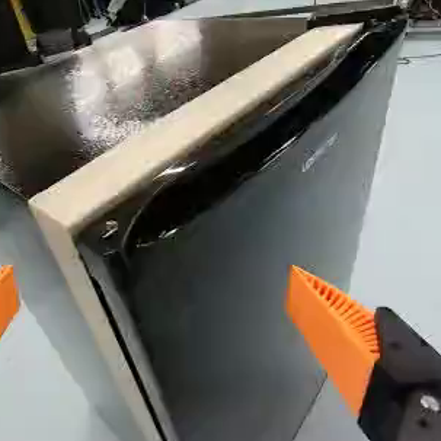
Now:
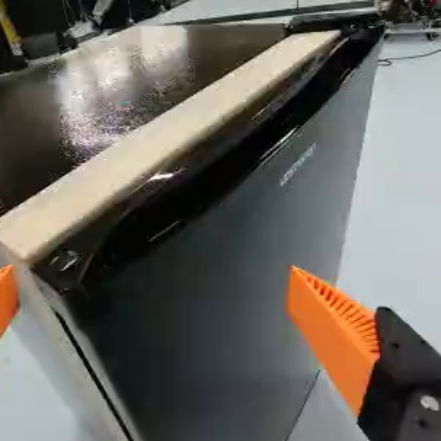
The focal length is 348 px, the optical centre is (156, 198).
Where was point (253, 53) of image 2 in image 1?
[276, 45]
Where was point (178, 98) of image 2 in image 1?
[204, 86]
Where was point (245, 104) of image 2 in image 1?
[269, 92]
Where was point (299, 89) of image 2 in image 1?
[322, 79]
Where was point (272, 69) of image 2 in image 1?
[296, 59]
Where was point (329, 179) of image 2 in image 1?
[349, 170]
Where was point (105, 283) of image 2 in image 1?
[143, 251]
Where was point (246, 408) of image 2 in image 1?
[261, 392]
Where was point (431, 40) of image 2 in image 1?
out of view
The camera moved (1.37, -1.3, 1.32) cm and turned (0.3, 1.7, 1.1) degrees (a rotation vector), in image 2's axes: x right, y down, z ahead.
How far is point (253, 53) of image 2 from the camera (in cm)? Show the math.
Same point in image 1: (276, 45)
Lens distortion: small
Corrected for the turn = (276, 45) rotated by (-0.3, -1.7, -1.1) degrees = (261, 46)
Shift in x = 261 - 253 = 8 px, too small to triangulate
Depth by eye ≈ 38.6 cm
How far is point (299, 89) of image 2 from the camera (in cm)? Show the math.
Same point in image 1: (322, 79)
Lens distortion: small
Corrected for the turn = (322, 79) rotated by (-0.3, -1.7, -1.1) degrees = (307, 80)
Shift in y = 80 - 89 = -9 px, too small to triangulate
Depth by eye ≈ 31.7 cm
